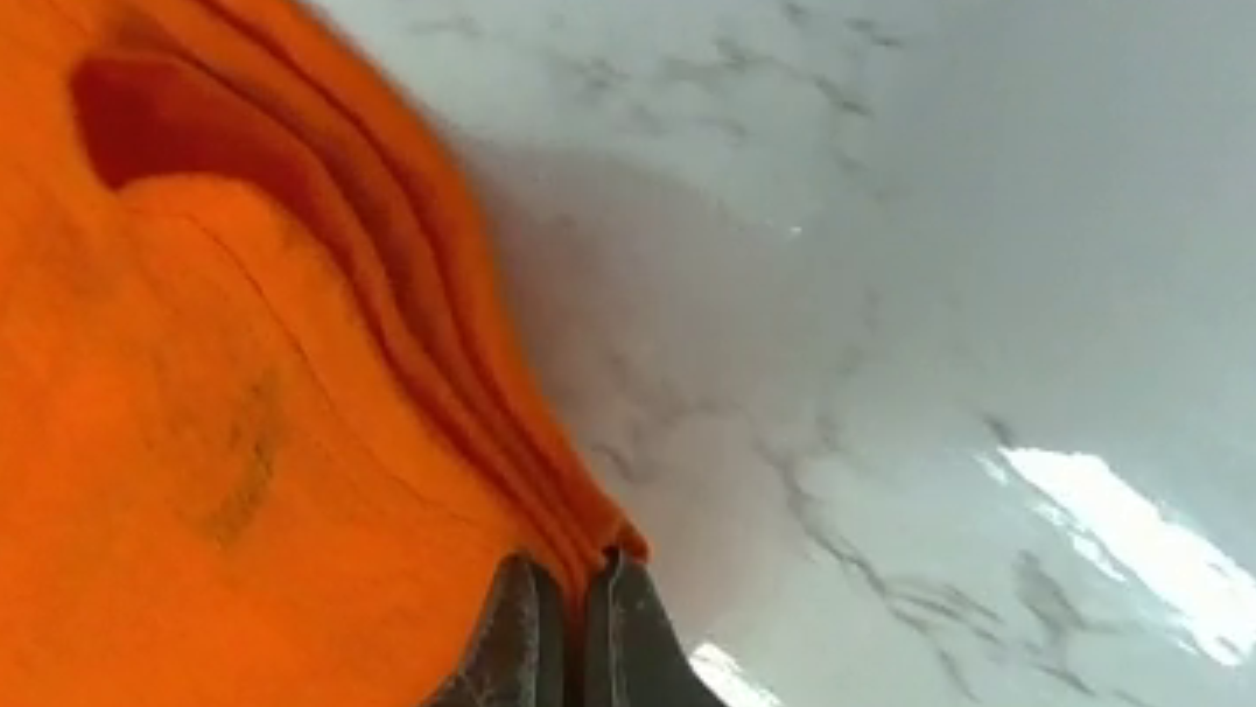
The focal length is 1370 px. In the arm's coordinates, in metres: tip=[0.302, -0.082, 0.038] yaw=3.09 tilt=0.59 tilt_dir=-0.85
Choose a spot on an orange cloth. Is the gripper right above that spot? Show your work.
Orange cloth: at (26, 432)
Where the gripper would land: (676, 474)
Gap right in the image ≈ -0.104 m
Gap up in the image ≈ -0.012 m (measured in the arm's xy plane; from this camera angle, the point appears above the landing spot)
Image right, in the arm's axes = (cos(yaw), sin(yaw)) = (cos(3.09), sin(3.09)) = (-0.999, 0.052)
Image up, in the arm's axes = (-sin(yaw), cos(yaw)) = (-0.052, -0.999)
Move = gap right × image right + gap up × image up = -0.104 × (-0.999, 0.052) + (-0.012) × (-0.052, -0.999) = (0.105, 0.007) m
Goal = tip + move = (0.302, -0.082) + (0.105, 0.007) = (0.407, -0.075) m
Distance to move = √(0.105² + 0.007²) = 0.105 m
Lined up (within 0.02 m)? 0.105 ≥ 0.02, so no
